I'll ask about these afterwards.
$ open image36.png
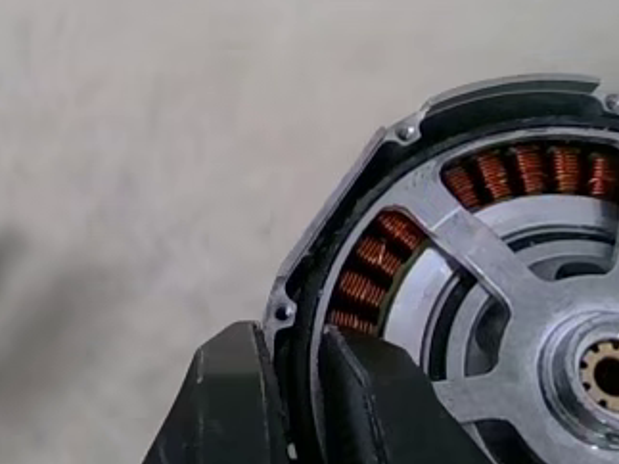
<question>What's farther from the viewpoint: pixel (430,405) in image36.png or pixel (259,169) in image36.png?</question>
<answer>pixel (259,169) in image36.png</answer>
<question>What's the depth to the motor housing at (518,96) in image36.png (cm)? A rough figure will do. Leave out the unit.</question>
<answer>11</answer>
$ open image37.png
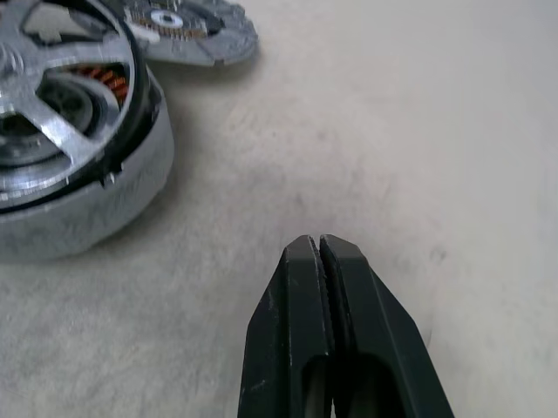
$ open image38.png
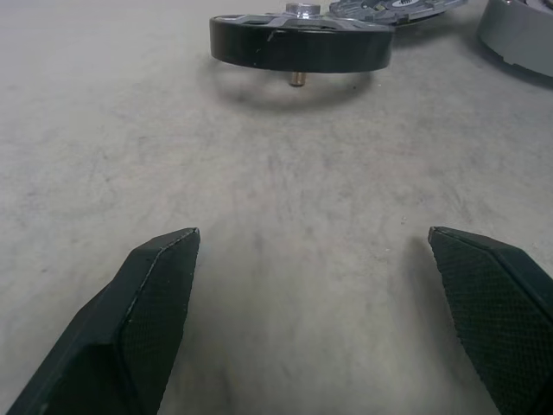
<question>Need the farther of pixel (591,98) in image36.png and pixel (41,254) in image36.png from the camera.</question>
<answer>pixel (41,254) in image36.png</answer>
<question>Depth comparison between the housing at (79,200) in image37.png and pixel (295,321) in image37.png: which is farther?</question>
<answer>housing at (79,200) in image37.png</answer>
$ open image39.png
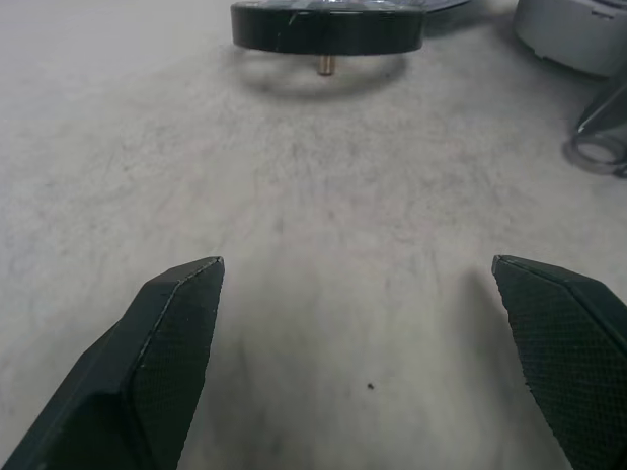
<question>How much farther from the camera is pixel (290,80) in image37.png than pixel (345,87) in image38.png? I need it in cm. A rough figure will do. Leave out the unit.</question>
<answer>4</answer>
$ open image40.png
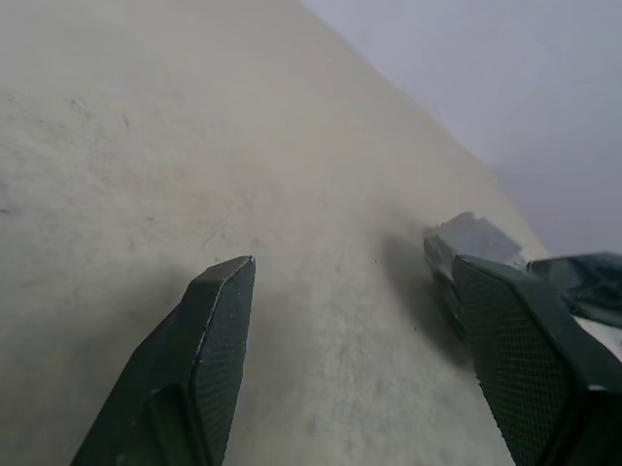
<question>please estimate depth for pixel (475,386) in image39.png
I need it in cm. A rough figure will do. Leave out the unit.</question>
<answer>8</answer>
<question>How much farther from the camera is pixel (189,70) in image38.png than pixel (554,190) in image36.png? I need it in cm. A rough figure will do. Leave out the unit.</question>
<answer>5</answer>
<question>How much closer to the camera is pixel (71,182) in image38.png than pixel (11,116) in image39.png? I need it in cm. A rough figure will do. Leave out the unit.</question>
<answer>4</answer>
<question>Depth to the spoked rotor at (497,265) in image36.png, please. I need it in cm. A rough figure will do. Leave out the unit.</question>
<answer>10</answer>
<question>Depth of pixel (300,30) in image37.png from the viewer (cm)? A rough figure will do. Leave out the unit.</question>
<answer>21</answer>
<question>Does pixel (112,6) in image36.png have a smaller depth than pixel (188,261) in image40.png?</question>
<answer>No</answer>
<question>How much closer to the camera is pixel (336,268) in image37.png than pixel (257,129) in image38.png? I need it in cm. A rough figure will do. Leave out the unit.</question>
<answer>6</answer>
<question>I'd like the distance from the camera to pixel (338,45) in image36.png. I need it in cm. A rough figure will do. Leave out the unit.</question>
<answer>19</answer>
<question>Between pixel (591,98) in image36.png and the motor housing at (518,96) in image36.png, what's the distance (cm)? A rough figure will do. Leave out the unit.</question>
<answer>1</answer>
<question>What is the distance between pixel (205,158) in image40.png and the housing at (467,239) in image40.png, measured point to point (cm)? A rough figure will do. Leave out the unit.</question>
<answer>13</answer>
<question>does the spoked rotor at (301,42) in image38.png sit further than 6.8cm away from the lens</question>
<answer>Yes</answer>
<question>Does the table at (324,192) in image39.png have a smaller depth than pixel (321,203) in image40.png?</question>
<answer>Yes</answer>
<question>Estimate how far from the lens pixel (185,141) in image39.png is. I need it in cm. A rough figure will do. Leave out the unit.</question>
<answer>14</answer>
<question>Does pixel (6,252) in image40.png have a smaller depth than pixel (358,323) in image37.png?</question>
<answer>No</answer>
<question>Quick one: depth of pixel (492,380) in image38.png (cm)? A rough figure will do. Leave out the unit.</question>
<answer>7</answer>
